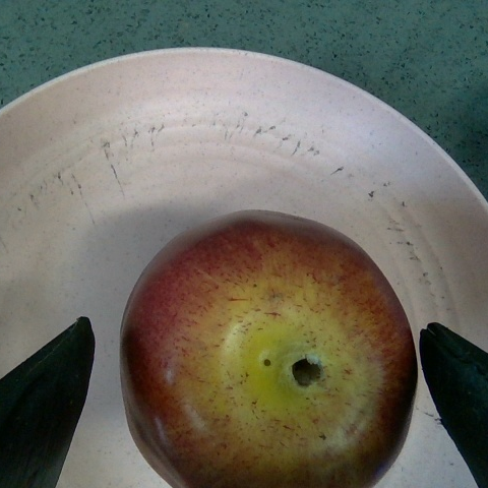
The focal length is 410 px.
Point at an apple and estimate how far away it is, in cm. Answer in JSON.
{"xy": [269, 371], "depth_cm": 8.1}
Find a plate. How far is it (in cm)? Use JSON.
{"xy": [32, 229], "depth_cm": 15.8}
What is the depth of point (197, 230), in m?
0.10
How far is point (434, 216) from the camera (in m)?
0.17
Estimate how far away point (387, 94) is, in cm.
21.4
